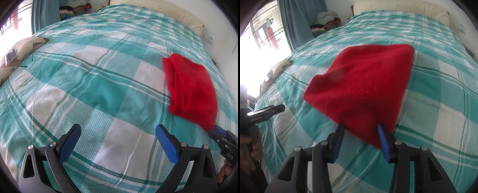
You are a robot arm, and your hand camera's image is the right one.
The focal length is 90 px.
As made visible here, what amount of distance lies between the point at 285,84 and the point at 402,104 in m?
0.441

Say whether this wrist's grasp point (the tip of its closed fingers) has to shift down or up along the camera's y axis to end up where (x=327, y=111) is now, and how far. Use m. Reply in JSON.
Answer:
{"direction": "up", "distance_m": 0.022}

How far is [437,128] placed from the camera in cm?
10.4

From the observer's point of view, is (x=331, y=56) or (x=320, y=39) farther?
(x=320, y=39)

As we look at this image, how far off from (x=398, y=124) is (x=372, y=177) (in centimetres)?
8.3

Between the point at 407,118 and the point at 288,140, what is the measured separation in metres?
0.238

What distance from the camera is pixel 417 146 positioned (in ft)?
0.322

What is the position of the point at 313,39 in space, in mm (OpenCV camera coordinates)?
(-593, -794, 842)

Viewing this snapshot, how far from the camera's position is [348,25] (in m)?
0.965

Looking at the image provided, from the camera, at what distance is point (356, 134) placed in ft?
0.392

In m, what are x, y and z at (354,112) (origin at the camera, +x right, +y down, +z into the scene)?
(-0.009, 0.014, 0.125)

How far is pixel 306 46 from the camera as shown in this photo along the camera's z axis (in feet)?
2.022

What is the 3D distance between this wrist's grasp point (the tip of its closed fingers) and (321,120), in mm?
78

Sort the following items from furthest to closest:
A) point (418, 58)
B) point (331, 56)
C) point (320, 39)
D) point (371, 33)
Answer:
point (320, 39)
point (371, 33)
point (331, 56)
point (418, 58)

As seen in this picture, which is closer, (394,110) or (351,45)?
(394,110)

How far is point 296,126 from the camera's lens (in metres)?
0.162

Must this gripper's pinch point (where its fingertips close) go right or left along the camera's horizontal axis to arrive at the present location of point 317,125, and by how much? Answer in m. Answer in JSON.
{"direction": "left", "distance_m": 0.080}

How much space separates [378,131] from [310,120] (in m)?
0.135

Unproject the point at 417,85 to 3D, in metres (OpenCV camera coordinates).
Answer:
(0.114, -0.033, 0.155)

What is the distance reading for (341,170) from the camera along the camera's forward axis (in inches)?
3.88

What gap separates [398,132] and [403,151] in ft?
0.187

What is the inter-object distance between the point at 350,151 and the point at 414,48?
0.338m

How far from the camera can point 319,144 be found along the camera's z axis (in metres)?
0.072

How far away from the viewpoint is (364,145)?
116 mm

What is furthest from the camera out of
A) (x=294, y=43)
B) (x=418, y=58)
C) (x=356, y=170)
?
(x=294, y=43)

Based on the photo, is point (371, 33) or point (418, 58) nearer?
point (418, 58)

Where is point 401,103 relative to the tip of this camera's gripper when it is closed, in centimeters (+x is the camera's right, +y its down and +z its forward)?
(6.8, -3.4, 1.3)
